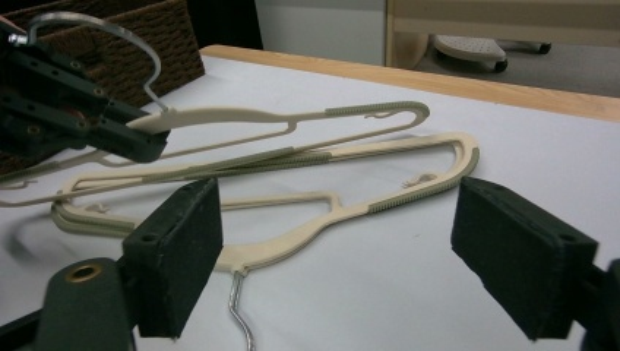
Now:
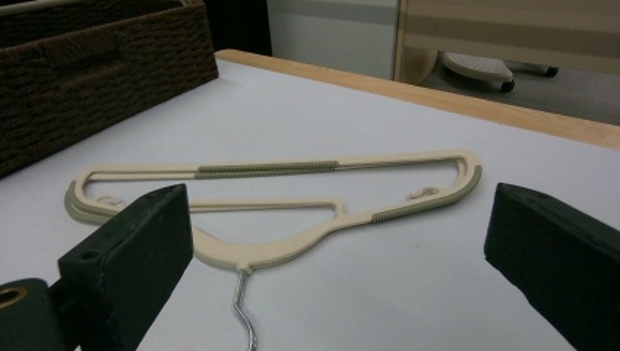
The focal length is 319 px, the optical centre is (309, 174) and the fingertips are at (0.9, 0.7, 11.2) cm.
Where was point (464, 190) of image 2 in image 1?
[462, 174]
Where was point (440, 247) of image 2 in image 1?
[441, 235]
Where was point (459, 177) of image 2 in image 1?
[457, 161]
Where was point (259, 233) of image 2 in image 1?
[253, 232]
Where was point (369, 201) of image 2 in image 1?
[365, 191]
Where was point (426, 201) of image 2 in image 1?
[423, 187]
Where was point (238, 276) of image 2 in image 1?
[233, 279]
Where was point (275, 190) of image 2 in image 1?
[268, 187]
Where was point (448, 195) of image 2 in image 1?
[445, 180]
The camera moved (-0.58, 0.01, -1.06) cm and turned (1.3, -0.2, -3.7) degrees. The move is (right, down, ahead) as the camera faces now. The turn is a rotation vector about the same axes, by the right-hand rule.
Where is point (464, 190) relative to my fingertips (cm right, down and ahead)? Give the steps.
In image 1: (462, 174)
Lens distortion: small
Without the rotation = (462, 174) rotated by (-1.3, 0.2, 3.7) degrees = (463, 191)
Shift in x = 463 - 464 = -1 px, too small to triangulate
Estimated depth ≈ 28.1 cm
Right of the camera = (x - centre x) · depth / focal length = (464 - 309) · 28.1 / 319 = 13.7 cm
Down from the camera = (y - centre y) · depth / focal length = (190 - 174) · 28.1 / 319 = 1.4 cm
Offset = (right, down, depth) - fingertips = (13.7, 1.4, 28.1) - (0.9, 0.7, 11.2) = (12.8, 0.7, 16.9) cm
Would the fingertips close on that exact spot? no
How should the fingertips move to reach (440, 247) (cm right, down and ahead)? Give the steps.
In image 1: (441, 235)
Lens distortion: small
Without the rotation = (441, 235) rotated by (-1.3, 0.2, 3.7) degrees = (438, 251)
Shift in y = 251 - 247 = 4 px, too small to triangulate
Estimated depth ≈ 24.6 cm
Right of the camera = (x - centre x) · depth / focal length = (440 - 309) · 24.6 / 319 = 10.1 cm
Down from the camera = (y - centre y) · depth / focal length = (247 - 174) · 24.6 / 319 = 5.6 cm
Offset = (right, down, depth) - fingertips = (10.1, 5.6, 24.6) - (0.9, 0.7, 11.2) = (9.2, 4.9, 13.4) cm
Would the fingertips close on that exact spot? no
